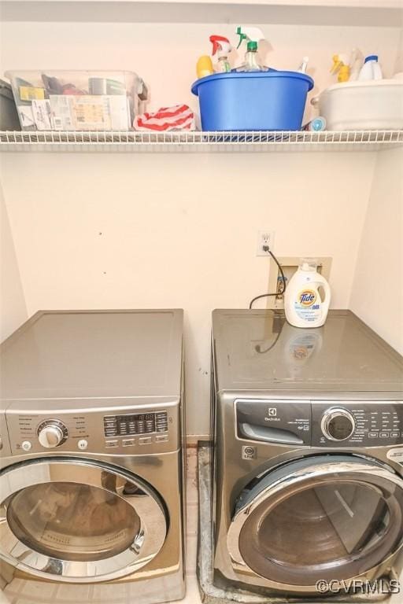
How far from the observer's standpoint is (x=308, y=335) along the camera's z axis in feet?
4.36

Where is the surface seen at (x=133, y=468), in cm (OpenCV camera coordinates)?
(-19, 47, 95)

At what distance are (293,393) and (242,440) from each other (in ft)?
0.64

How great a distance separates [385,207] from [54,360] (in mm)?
1350

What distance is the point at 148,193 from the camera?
4.66 ft

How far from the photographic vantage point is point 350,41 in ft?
4.09

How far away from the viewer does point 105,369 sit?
3.61 ft

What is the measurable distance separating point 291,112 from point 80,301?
117cm

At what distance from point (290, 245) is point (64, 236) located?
1.00m

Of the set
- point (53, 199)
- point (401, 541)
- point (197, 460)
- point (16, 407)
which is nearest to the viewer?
point (16, 407)

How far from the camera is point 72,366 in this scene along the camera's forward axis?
1.12m

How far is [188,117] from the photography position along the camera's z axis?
1.14 metres

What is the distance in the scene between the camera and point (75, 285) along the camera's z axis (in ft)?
5.11

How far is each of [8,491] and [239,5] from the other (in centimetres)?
173

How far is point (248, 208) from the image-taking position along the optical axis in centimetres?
145

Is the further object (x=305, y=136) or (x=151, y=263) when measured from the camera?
(x=151, y=263)

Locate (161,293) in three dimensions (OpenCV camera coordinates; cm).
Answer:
(-19, -4, 158)

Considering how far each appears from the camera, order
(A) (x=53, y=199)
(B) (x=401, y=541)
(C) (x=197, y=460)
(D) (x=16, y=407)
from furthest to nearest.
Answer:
(C) (x=197, y=460) → (A) (x=53, y=199) → (B) (x=401, y=541) → (D) (x=16, y=407)

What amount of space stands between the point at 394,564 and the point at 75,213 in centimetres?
181

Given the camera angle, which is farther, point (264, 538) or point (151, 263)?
point (151, 263)

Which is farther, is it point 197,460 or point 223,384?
point 197,460

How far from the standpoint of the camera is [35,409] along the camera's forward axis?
3.01 feet

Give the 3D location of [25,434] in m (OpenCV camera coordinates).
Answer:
(-0.48, 0.36, 0.92)
